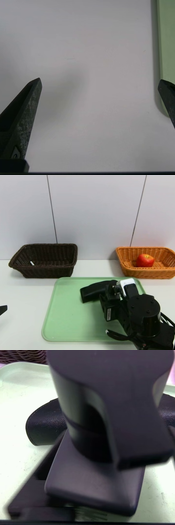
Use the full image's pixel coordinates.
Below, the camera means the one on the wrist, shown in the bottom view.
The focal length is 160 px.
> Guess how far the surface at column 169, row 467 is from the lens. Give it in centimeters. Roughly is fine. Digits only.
15
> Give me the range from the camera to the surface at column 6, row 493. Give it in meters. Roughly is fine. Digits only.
0.16
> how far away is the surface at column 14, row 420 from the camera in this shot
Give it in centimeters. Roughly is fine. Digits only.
22
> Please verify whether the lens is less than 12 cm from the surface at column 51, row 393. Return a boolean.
false
